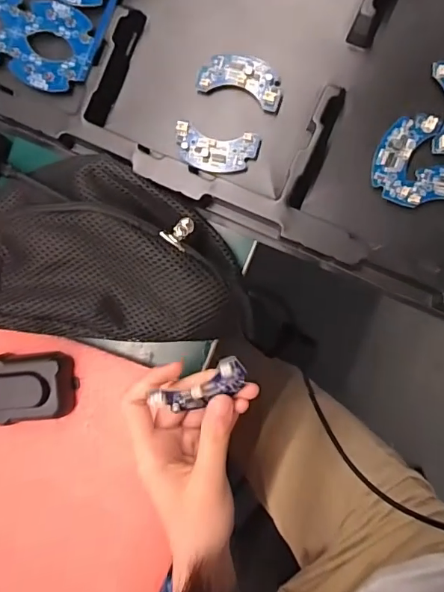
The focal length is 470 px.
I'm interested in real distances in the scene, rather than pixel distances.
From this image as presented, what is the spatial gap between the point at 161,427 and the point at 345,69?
290 mm

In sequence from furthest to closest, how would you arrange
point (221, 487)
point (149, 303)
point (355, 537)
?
point (355, 537) → point (149, 303) → point (221, 487)

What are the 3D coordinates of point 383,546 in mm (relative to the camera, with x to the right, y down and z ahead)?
(174, 269, 507)

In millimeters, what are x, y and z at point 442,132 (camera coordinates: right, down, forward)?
(158, -117, 336)

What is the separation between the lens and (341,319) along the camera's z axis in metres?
1.100

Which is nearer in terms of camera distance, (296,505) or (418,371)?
(296,505)

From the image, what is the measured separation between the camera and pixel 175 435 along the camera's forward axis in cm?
31.3

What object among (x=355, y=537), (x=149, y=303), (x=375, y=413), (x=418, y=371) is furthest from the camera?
(x=375, y=413)

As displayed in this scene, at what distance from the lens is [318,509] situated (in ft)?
1.769

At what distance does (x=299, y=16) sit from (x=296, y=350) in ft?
1.022

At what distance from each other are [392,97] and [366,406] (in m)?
0.854

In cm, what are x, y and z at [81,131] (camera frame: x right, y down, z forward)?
(-10.5, -12.2, 35.1)

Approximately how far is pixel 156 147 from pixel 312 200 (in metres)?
0.126

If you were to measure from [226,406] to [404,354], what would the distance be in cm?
77.5

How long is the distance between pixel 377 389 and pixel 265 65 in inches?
33.55

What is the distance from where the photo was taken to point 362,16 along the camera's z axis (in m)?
0.327

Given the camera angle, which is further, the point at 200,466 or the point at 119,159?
the point at 119,159

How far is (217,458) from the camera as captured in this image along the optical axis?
294 millimetres

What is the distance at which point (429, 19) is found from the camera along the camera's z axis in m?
0.339

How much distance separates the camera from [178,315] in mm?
339

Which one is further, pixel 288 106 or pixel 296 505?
pixel 296 505

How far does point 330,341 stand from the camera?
113.2 cm

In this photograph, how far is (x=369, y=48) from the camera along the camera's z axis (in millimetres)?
346
